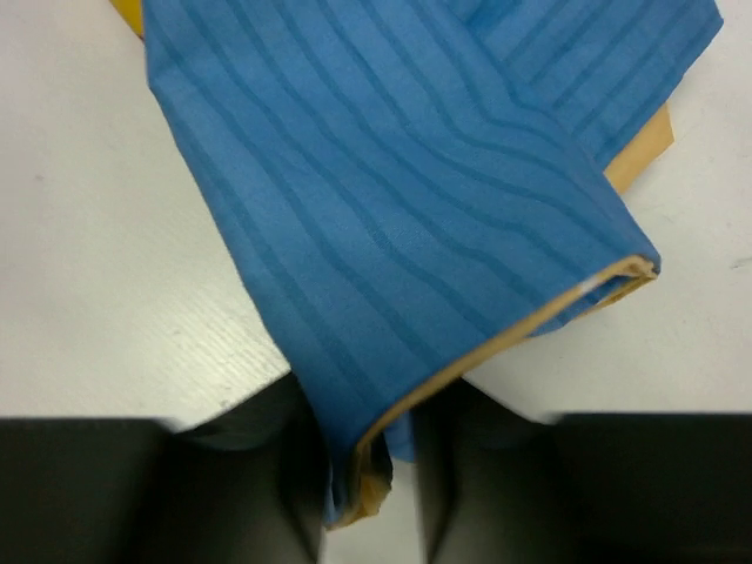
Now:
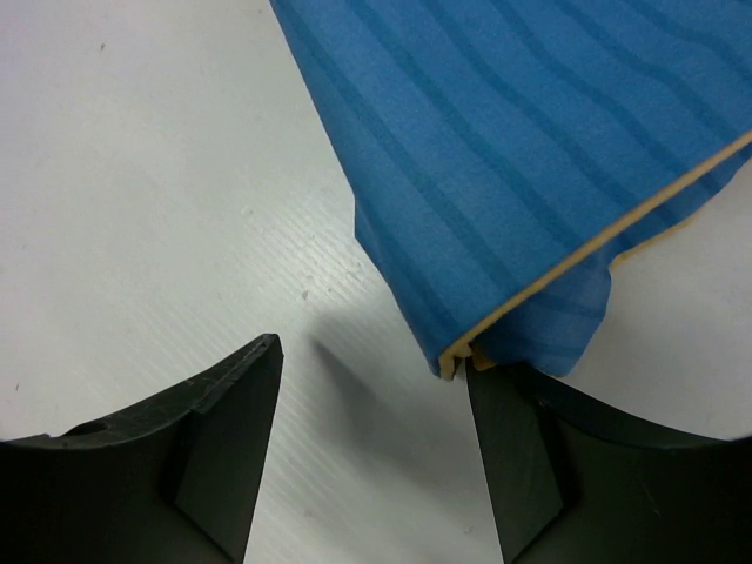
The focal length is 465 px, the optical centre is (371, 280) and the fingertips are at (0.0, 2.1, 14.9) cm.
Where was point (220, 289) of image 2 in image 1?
[142, 399]
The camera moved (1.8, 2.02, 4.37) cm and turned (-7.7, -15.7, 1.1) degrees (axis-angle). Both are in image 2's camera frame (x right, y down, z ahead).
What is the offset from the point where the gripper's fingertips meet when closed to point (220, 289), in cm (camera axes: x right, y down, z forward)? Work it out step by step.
In image 1: (142, 399)
Lens distortion: small
Without the rotation = (142, 399) rotated by (7.7, 15.7, -1.1) degrees = (290, 329)
Shift in x = 290 - 220 = 70 px
Pixels from centre = 290 - 371 = -81 px
Depth = (focal length × move right - pixels from centre × move ahead) / shift = (465 × 1.8 - (-81) × 4.37) / 70 = (837 - (-353.97)) / 70 = 1190.97 / 70 = 17.0 cm
Right of the camera = (x - centre x) × depth / focal length = (220 - 371) × 17.0 / 465 = -5.5 cm
Down from the camera = (y - centre y) × depth / focal length = (289 - 280) × 17.0 / 465 = 0.3 cm
Offset = (right, down, depth) - fingertips = (-5.5, 0.3, 17.0) - (0.0, 2.1, 14.9) = (-5.5, -1.8, 2.1) cm
Between the fingers? no
